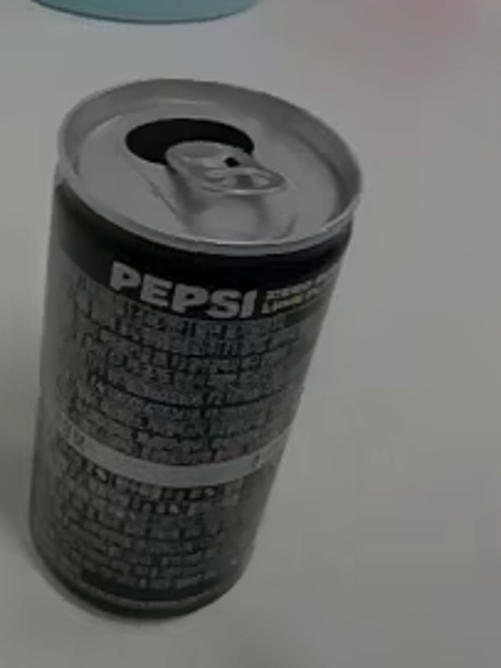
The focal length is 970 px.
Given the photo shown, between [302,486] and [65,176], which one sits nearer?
[65,176]

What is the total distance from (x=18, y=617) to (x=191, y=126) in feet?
0.356

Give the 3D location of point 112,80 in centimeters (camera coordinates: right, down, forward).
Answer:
(-5.7, -10.5, 38.9)

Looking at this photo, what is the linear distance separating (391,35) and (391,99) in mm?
68

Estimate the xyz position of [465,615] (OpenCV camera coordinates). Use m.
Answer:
(0.046, 0.061, 0.225)

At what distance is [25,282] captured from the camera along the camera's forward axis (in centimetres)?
28.7

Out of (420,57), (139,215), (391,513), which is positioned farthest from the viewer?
(420,57)

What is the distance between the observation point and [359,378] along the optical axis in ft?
0.910

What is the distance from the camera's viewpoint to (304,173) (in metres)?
0.168

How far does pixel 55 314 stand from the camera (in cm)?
17.3

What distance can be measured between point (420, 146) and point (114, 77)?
0.417ft

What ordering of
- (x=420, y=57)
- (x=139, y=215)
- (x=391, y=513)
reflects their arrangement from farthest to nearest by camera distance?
(x=420, y=57) > (x=391, y=513) > (x=139, y=215)

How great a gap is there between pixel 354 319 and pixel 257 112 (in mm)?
127

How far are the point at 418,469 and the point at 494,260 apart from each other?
10.5 centimetres

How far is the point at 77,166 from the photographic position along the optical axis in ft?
0.520

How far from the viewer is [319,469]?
0.819 feet

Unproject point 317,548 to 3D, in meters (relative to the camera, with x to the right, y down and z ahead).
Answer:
(0.015, 0.049, 0.231)

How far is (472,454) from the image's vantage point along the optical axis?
26.2cm

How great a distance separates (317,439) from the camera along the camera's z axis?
0.845 ft

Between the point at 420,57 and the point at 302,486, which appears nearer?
the point at 302,486

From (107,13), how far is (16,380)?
0.763 ft

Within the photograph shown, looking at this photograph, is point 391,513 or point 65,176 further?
point 391,513

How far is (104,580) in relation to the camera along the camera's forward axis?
20.4 cm
